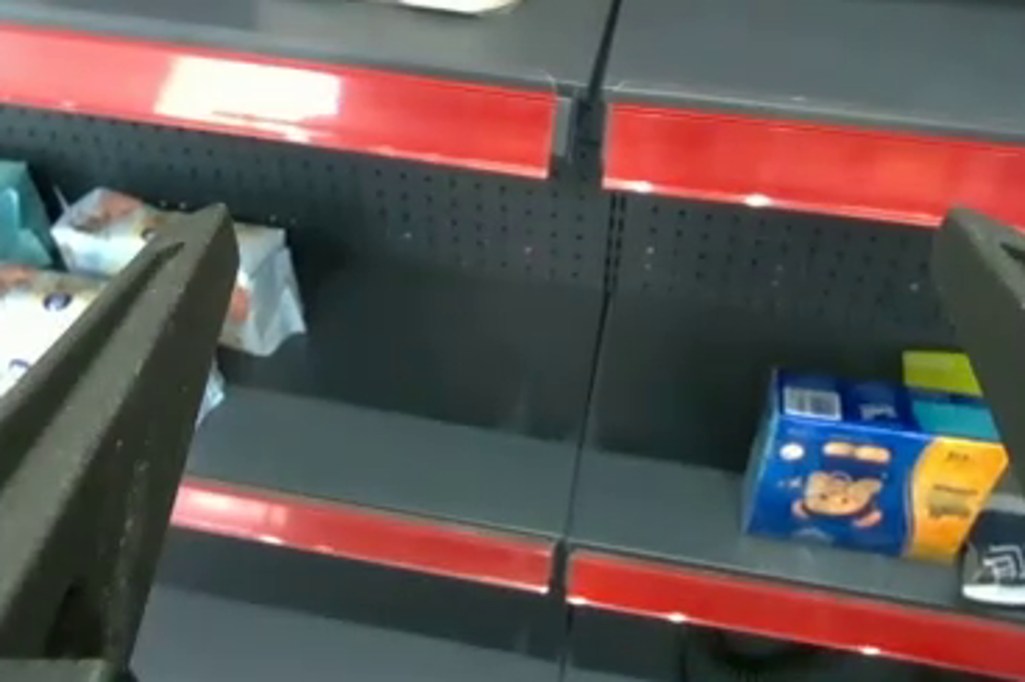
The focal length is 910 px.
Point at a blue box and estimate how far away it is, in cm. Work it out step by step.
Position in the image: (873, 469)
Edges: (754, 452), (997, 483)
Apparent size = √((997 - 754)² + (483 - 452)²) = 245 px
True size ≈ 16.2 cm
Depth = focal length · true size / apparent size = 910 · 16.2 / 245 = 60.2 cm
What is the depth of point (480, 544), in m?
0.668
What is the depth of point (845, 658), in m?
0.949
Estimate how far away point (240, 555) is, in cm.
102.7
